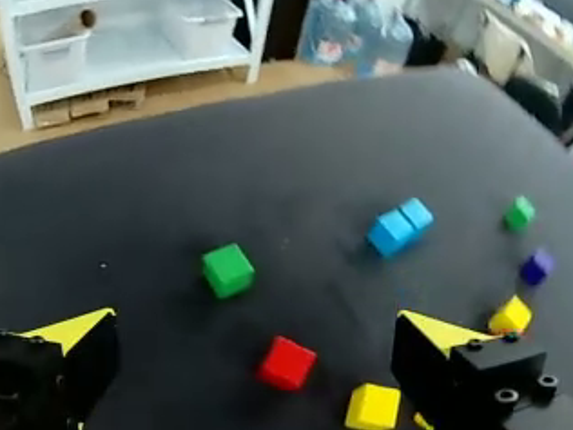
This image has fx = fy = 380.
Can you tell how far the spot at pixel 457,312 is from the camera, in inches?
About 14.0 in
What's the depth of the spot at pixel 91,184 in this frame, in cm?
About 35.9 cm
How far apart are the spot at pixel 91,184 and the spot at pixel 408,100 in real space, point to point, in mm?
About 514 mm
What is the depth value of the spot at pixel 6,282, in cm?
About 26.7 cm
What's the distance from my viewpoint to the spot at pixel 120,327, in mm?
About 278 mm
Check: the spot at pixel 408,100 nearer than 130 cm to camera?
Yes
